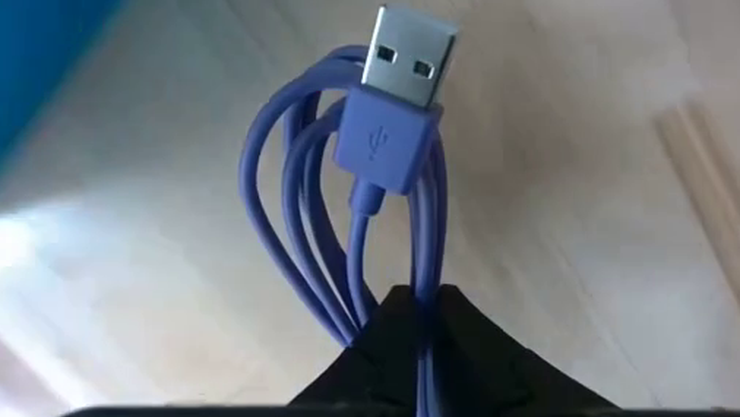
Is it more than 30 cm from the camera to the spot at pixel (250, 19)? Yes or no?
No
Depth-wise, the spot at pixel (221, 9) or the plug at (408, 53): which comes first?
The plug at (408, 53)
Please tell me the depth of the spot at pixel (146, 123) as seen from the camera. Answer in centimeters.
13.0 cm
I'm wondering how far the plug at (408, 53) is from the spot at pixel (563, 394). Answer in centimeters.
5.5 cm
Estimate how far from the lens the spot at pixel (563, 394) is. Answer in centimeters.
5.8 cm
How far into the scene is the spot at pixel (272, 394), counting from the camera (centimeters)?
15.6 cm
Is the camera more than 20 cm away from the spot at pixel (509, 234)? Yes or no?
No
In this picture, how far from the camera is the spot at pixel (655, 322) (centimeters)?
11.5 cm
